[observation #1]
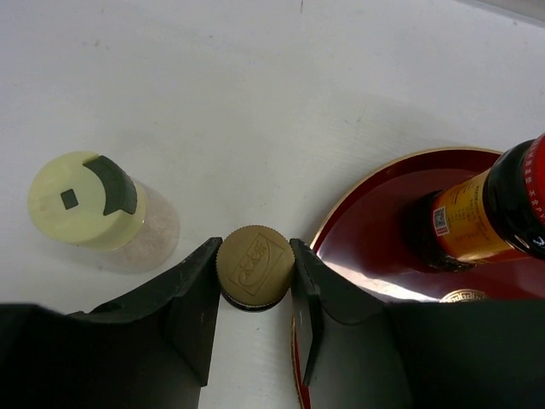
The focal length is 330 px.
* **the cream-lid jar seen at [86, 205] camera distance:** 6.3 inches
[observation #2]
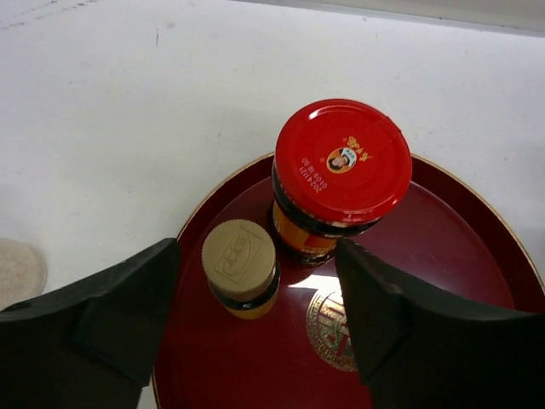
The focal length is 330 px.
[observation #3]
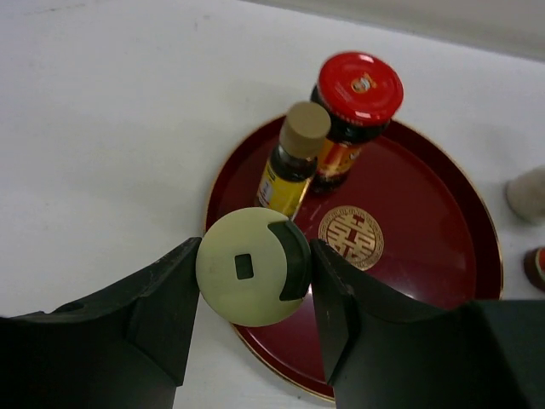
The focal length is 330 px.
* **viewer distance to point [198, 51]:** 16.3 inches
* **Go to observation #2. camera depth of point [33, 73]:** 12.9 inches
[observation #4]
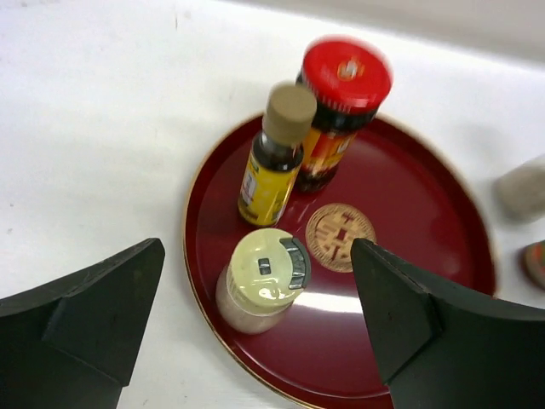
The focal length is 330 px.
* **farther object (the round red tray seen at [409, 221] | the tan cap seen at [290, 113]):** The round red tray
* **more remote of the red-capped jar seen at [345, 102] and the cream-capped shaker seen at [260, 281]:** The red-capped jar
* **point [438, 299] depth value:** 3.1 inches
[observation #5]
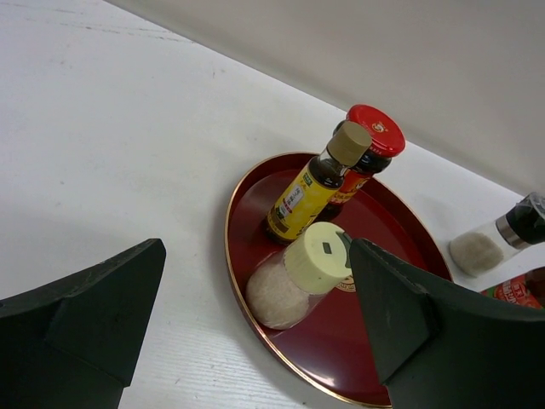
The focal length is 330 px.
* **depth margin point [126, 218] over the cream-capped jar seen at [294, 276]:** 2.6 inches
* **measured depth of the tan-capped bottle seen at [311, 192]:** 11.8 inches
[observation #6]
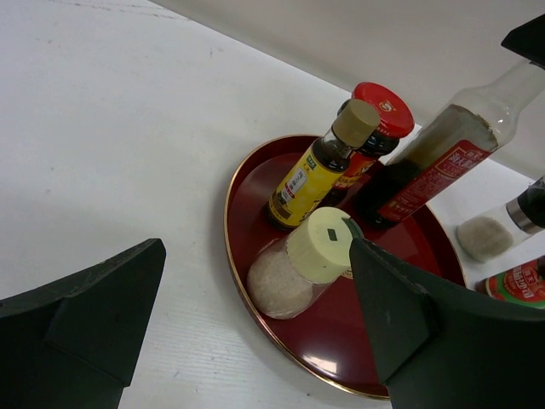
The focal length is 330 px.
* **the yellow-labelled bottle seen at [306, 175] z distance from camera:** 11.3 inches
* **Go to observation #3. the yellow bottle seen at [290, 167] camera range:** 9.4 inches
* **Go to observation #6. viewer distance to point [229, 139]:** 15.7 inches
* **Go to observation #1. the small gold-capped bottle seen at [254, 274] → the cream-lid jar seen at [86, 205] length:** 3.7 inches
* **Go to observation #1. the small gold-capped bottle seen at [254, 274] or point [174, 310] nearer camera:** Point [174, 310]
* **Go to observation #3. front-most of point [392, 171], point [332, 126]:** Point [332, 126]
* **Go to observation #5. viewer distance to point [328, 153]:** 10.9 inches
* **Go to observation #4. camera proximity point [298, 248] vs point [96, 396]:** Point [96, 396]
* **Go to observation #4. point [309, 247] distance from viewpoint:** 12.5 inches
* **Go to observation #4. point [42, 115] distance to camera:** 13.1 inches
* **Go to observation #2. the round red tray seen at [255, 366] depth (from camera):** 9.9 inches
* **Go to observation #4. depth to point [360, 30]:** 18.7 inches
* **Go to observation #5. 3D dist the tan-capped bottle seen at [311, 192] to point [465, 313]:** 9.4 inches
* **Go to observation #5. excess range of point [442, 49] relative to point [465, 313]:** 18.3 inches
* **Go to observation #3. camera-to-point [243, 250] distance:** 5.2 inches
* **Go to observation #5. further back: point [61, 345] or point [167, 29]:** Point [167, 29]
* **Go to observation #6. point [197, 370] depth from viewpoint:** 9.9 inches
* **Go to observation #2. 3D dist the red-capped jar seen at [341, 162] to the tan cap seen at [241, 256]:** 2.7 inches
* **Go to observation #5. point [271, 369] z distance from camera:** 11.4 inches
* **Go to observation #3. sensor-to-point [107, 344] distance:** 2.5 inches
